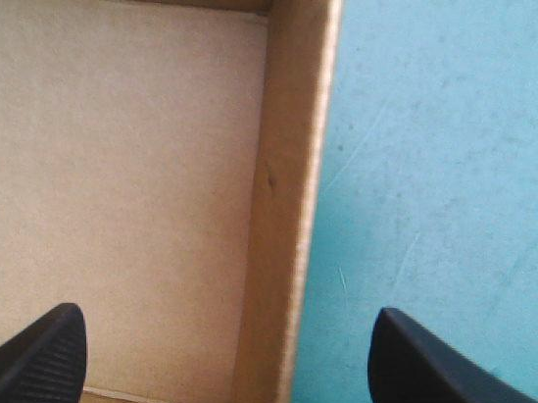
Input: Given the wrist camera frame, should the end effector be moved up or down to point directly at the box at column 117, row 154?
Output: up
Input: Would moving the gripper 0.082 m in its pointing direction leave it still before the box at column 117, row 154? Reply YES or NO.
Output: YES
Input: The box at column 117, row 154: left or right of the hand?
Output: left
